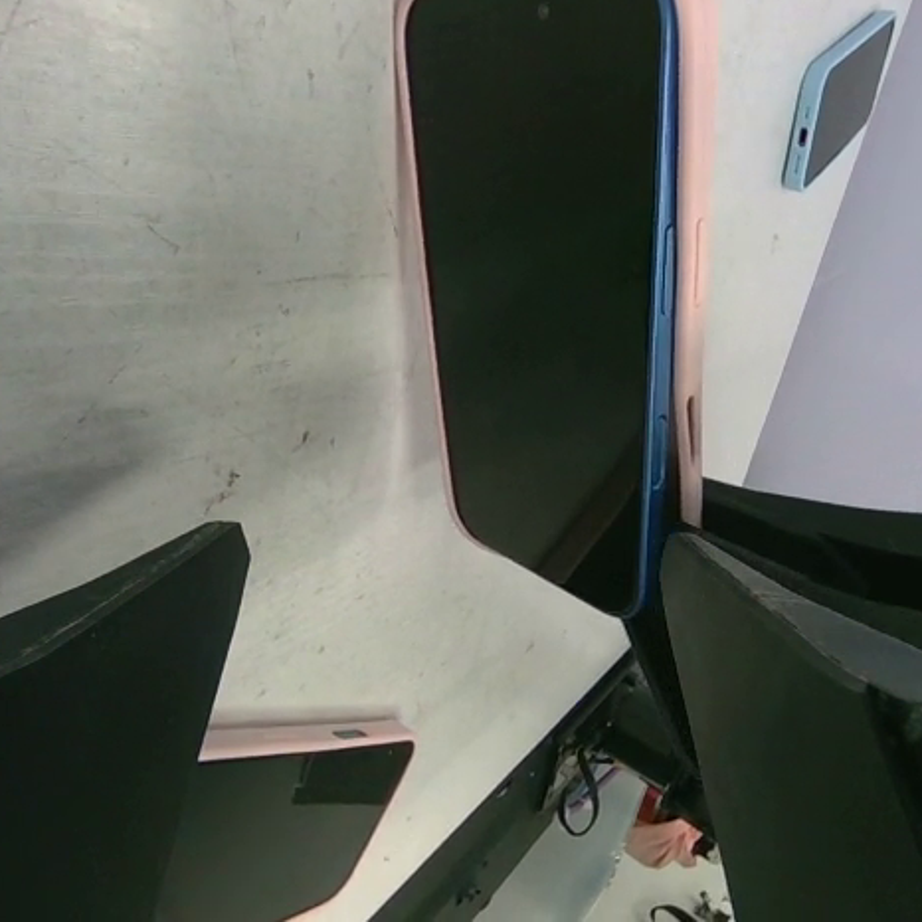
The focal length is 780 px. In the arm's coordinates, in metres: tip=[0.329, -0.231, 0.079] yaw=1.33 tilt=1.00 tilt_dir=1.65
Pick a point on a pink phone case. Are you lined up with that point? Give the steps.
Pink phone case: pixel (289, 738)
Where the gripper would land if it went straight down: (226, 438)
Offset right in the picture ≈ -0.005 m, after correcting for the viewing angle (in raw pixels, the point is right of the landing spot)
Offset up in the picture ≈ -0.105 m
Picture right, in the arm's axes = (cos(yaw), sin(yaw)) = (cos(1.33), sin(1.33)) = (0.238, 0.971)
Picture up, in the arm's axes = (-sin(yaw), cos(yaw)) = (-0.971, 0.238)
Move = offset right * picture right + offset up * picture up = -0.005 * (0.238, 0.971) + (-0.105) * (-0.971, 0.238) = (0.101, -0.030) m
Target = tip + move = (0.329, -0.231) + (0.101, -0.030) = (0.430, -0.261) m
Distance to move = sqrt(0.101^2 + (-0.030)^2) = 0.105 m
Lined up (within 0.02 m)? 0.105 >= 0.02, so no
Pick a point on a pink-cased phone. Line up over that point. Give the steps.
Pink-cased phone: pixel (693, 16)
Where the gripper would land if it went straight down: (226, 438)
Offset right in the picture ≈ 0.052 m
Offset up in the picture ≈ 0.085 m
Picture right, in the arm's axes = (cos(yaw), sin(yaw)) = (cos(1.33), sin(1.33)) = (0.238, 0.971)
Picture up, in the arm's axes = (-sin(yaw), cos(yaw)) = (-0.971, 0.238)
Move = offset right * picture right + offset up * picture up = 0.052 * (0.238, 0.971) + 0.085 * (-0.971, 0.238) = (-0.070, 0.071) m
Target = tip + move = (0.329, -0.231) + (-0.070, 0.071) = (0.259, -0.160) m
Distance to move = sqrt((-0.070)^2 + 0.071^2) = 0.100 m
Lined up already (within 0.02 m)? 0.100 >= 0.02, so no
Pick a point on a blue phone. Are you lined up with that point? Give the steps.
Blue phone: pixel (541, 72)
Where the gripper would land if it went straight down: (226, 438)
Offset right in the picture ≈ 0.053 m
Offset up in the picture ≈ 0.074 m
Picture right, in the arm's axes = (cos(yaw), sin(yaw)) = (cos(1.33), sin(1.33)) = (0.238, 0.971)
Picture up, in the arm's axes = (-sin(yaw), cos(yaw)) = (-0.971, 0.238)
Move = offset right * picture right + offset up * picture up = 0.053 * (0.238, 0.971) + 0.074 * (-0.971, 0.238) = (-0.059, 0.069) m
Target = tip + move = (0.329, -0.231) + (-0.059, 0.069) = (0.270, -0.162) m
Distance to move = sqrt((-0.059)^2 + 0.069^2) = 0.091 m
Lined up (within 0.02 m)? 0.091 >= 0.02, so no
